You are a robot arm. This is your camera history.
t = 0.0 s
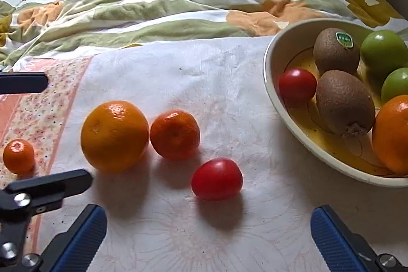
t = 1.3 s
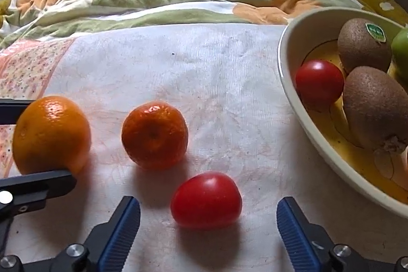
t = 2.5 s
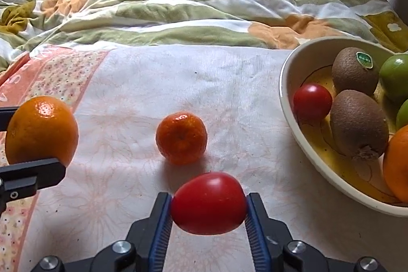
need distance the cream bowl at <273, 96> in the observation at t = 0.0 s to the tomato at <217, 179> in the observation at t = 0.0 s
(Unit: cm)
Close to 7.5cm.

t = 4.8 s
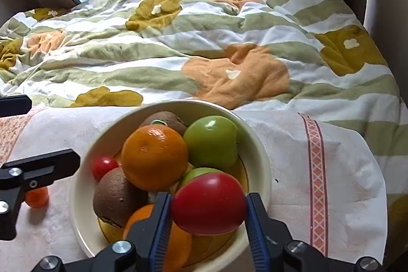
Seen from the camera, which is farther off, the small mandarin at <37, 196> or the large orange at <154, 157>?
The small mandarin is deeper.

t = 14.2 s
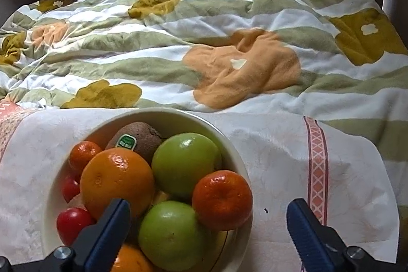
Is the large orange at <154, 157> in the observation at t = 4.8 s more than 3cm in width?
yes

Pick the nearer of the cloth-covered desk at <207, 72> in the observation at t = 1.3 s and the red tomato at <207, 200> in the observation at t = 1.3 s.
The red tomato is closer.

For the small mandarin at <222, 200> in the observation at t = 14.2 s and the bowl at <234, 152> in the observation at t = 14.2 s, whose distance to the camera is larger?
That's the bowl.

